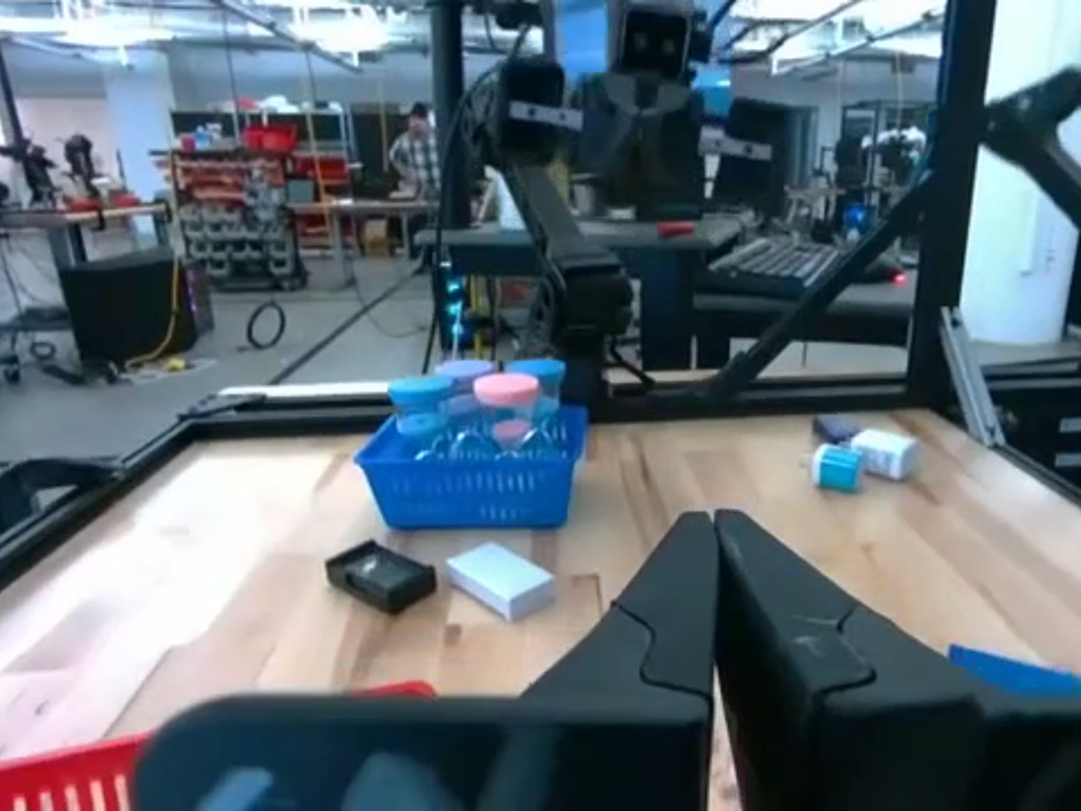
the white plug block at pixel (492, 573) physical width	4 centimetres
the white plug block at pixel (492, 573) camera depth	43 centimetres
